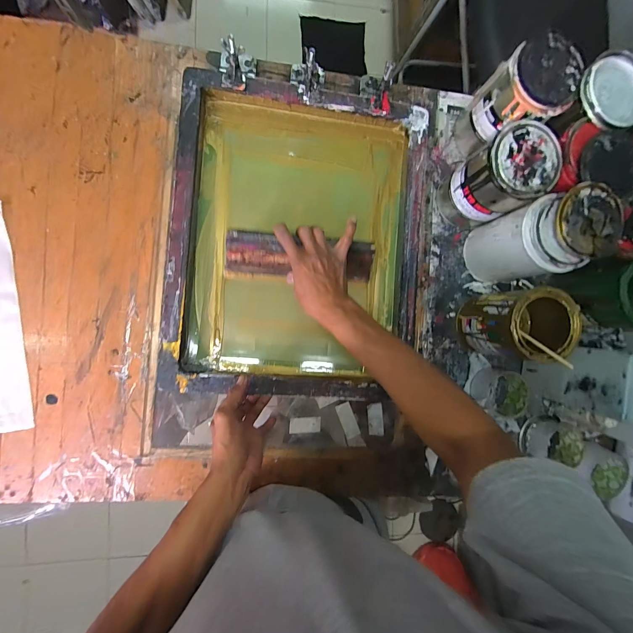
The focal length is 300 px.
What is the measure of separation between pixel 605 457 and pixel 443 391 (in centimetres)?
49.3

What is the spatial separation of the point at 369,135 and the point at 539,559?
0.598 metres

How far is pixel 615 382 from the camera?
40.4 centimetres

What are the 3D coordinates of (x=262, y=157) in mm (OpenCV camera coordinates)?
(-94, -273, 520)

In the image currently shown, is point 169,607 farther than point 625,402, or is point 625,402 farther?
point 625,402

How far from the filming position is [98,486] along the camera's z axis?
48.5 centimetres

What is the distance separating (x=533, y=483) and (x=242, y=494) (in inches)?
12.05

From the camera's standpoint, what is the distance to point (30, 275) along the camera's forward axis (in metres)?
0.477

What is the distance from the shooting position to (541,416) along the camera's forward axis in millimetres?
584

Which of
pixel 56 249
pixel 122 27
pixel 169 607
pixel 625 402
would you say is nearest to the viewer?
pixel 169 607

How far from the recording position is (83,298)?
486mm

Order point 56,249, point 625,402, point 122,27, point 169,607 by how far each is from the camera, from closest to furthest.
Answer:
1. point 169,607
2. point 625,402
3. point 56,249
4. point 122,27

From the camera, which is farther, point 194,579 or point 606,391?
point 606,391

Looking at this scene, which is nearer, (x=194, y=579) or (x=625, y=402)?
(x=194, y=579)

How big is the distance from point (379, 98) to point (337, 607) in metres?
0.651

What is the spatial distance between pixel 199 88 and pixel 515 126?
478 millimetres

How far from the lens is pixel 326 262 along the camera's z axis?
1.416 ft

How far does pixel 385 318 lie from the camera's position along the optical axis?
0.543 m

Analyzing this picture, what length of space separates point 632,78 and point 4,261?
3.247 ft

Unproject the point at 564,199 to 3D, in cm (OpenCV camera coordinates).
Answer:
(34.0, -16.1, 41.5)

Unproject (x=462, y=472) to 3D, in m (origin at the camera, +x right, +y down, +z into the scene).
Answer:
(0.158, 0.169, 0.328)

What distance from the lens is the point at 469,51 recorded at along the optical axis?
30.87 inches

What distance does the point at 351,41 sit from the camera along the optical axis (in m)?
1.461
